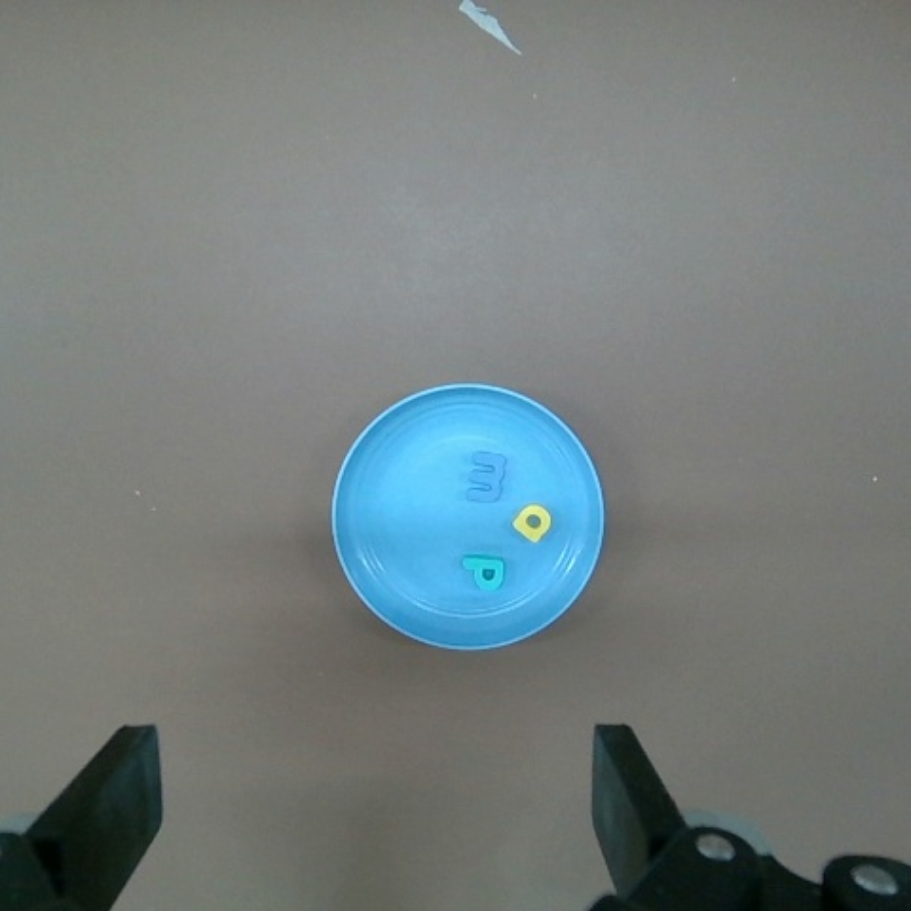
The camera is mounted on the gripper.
L/R of the blue plate near (467,507) w.r.t. gripper: right
forward distance from fingertips along the gripper's pointing direction to the blue plate near (467,507): 15.4 inches
